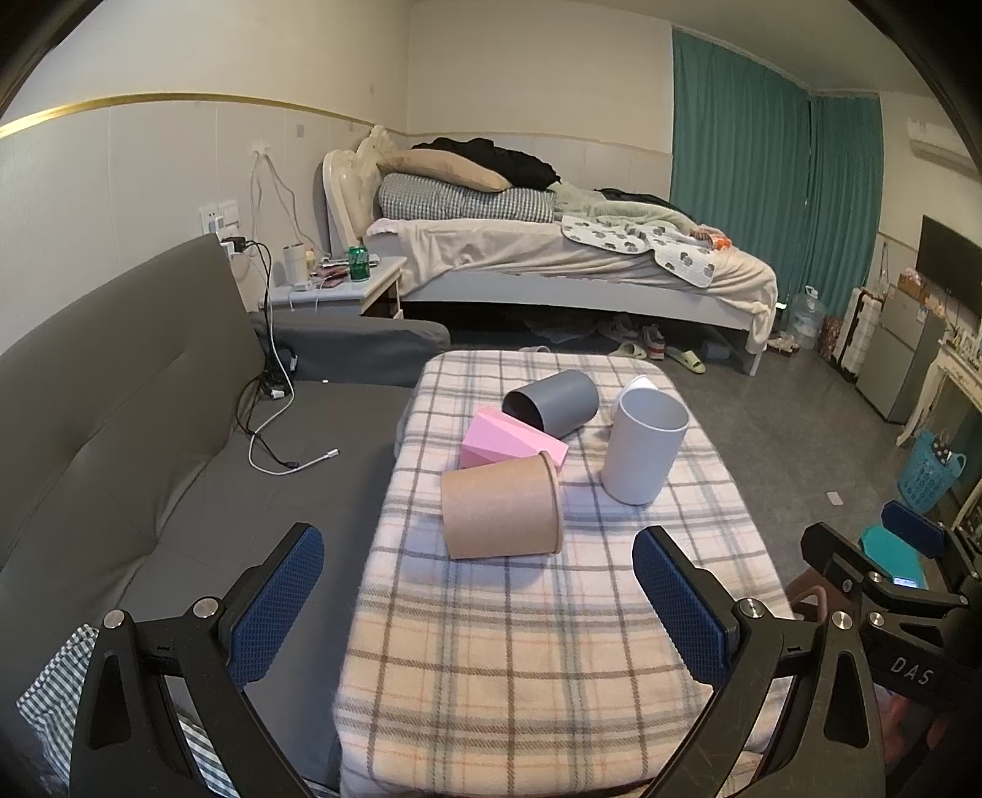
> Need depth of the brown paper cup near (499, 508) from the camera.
27.4 cm.
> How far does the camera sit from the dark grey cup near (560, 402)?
41.0 cm.
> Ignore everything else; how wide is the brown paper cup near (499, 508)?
8.8 cm.
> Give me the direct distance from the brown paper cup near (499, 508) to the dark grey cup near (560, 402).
17.6 cm.
